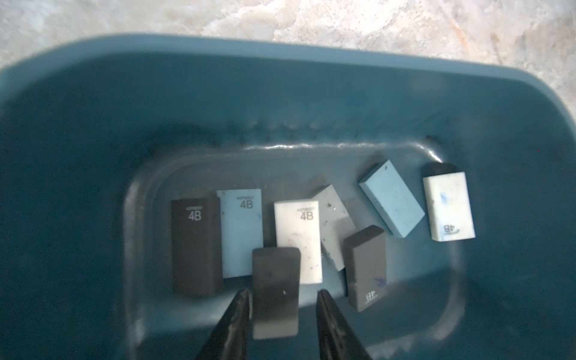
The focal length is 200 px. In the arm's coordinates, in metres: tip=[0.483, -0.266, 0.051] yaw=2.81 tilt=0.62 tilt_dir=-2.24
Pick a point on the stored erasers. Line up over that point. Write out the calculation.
Stored erasers: pixel (299, 240)
Spot straight below the gripper: (280, 290)
Offset right in the picture ~ 0.011 m
Offset up in the picture ~ 0.023 m
Picture right, in the arm's axes = (cos(yaw), sin(yaw)) = (cos(2.81), sin(2.81)) = (-0.946, 0.326)
Picture up, in the arm's axes = (-sin(yaw), cos(yaw)) = (-0.326, -0.946)
Move = offset right * picture right + offset up * picture up = 0.011 * (-0.946, 0.326) + 0.023 * (-0.326, -0.946) = (-0.018, -0.018) m
Target = tip + move = (0.483, -0.266) + (-0.018, -0.018) = (0.465, -0.284) m
Distance to move = sqrt((-0.018)**2 + (-0.018)**2) = 0.025 m
Lined up before moving (within 0.02 m)? 0.025 >= 0.02, so no
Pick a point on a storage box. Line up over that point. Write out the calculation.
Storage box: pixel (280, 93)
Spot straight below the gripper: (280, 290)
Offset right in the picture ~ -0.006 m
Offset up in the picture ~ 0.082 m
Picture right, in the arm's axes = (cos(yaw), sin(yaw)) = (cos(2.81), sin(2.81)) = (-0.946, 0.326)
Picture up, in the arm's axes = (-sin(yaw), cos(yaw)) = (-0.326, -0.946)
Move = offset right * picture right + offset up * picture up = -0.006 * (-0.946, 0.326) + 0.082 * (-0.326, -0.946) = (-0.021, -0.080) m
Target = tip + move = (0.483, -0.266) + (-0.021, -0.080) = (0.462, -0.346) m
Distance to move = sqrt((-0.021)**2 + (-0.080)**2) = 0.083 m
Lined up before moving (within 0.02 m)? 0.083 >= 0.02, so no
